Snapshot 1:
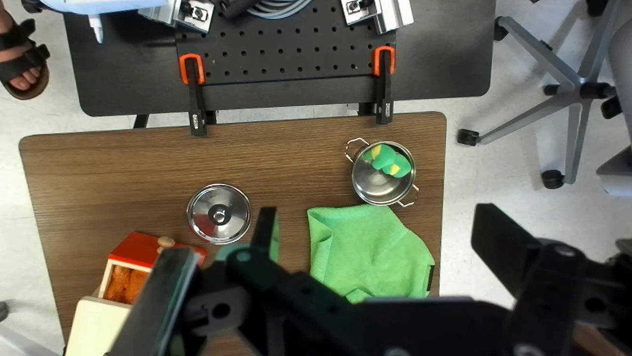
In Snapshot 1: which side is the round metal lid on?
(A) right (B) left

(B)

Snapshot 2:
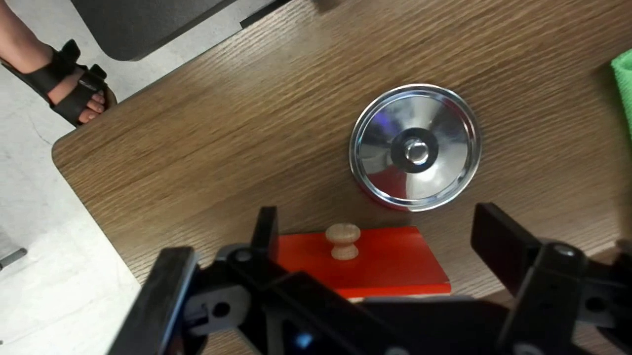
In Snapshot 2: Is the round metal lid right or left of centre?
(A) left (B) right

(B)

